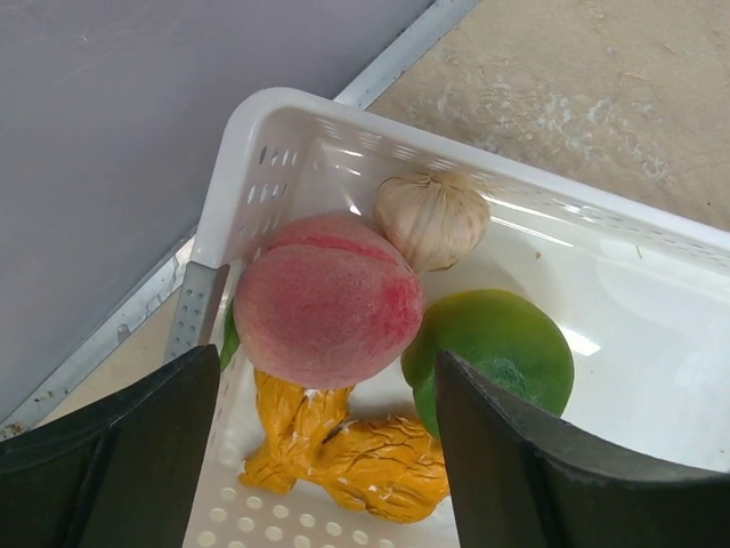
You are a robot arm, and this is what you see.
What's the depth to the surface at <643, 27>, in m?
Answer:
Its depth is about 0.226m.
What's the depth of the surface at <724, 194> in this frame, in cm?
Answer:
Roughly 24.0cm from the viewpoint.
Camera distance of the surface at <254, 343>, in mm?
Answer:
Its depth is about 185mm.
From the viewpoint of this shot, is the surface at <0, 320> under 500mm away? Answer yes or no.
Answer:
yes
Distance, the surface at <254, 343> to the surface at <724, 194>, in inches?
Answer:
That's roughly 9.1in.
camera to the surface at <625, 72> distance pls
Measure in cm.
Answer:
Maybe 23.1cm.
